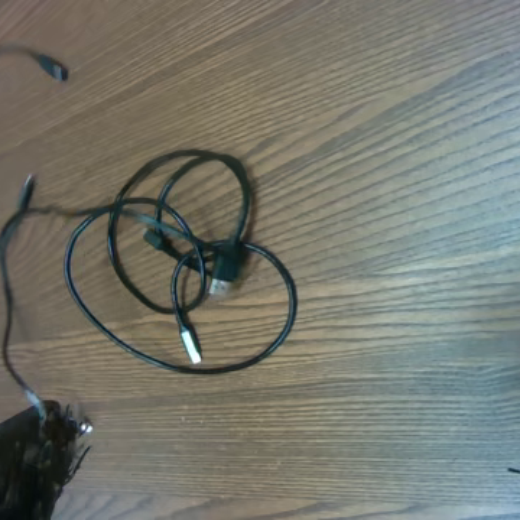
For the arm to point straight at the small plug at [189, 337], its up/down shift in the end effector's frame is 15.9 centimetres down.
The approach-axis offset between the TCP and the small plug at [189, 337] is 26.8 centimetres.
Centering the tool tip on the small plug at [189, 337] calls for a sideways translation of 10.8 centimetres left.
